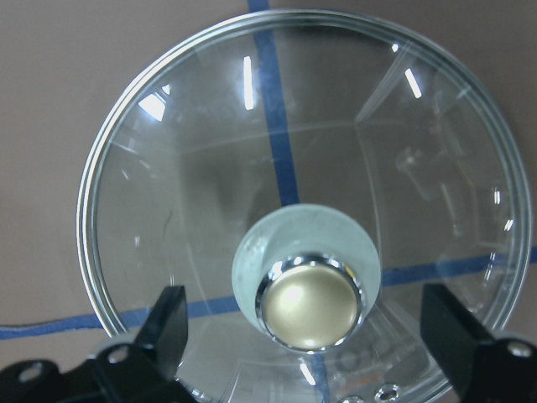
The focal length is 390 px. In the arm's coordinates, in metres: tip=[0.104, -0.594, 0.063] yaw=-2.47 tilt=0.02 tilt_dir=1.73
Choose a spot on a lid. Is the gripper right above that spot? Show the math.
Lid: pixel (280, 108)
Where the gripper would land: (303, 295)
Error right in the picture ~ -0.009 m
Error up in the picture ~ 0.074 m
Picture right, in the arm's axes = (cos(yaw), sin(yaw)) = (cos(-2.47), sin(-2.47)) = (-0.783, -0.622)
Picture up, in the arm's axes = (-sin(yaw), cos(yaw)) = (0.622, -0.783)
Move = error right * picture right + error up * picture up = -0.009 * (-0.783, -0.622) + 0.074 * (0.622, -0.783) = (0.053, -0.052) m
New position = tip + move = (0.104, -0.594) + (0.053, -0.052) = (0.157, -0.646) m
Length of the move = sqrt(0.053**2 + (-0.052)**2) = 0.074 m
Lined up (within 0.02 m)? 0.074 >= 0.02, so no
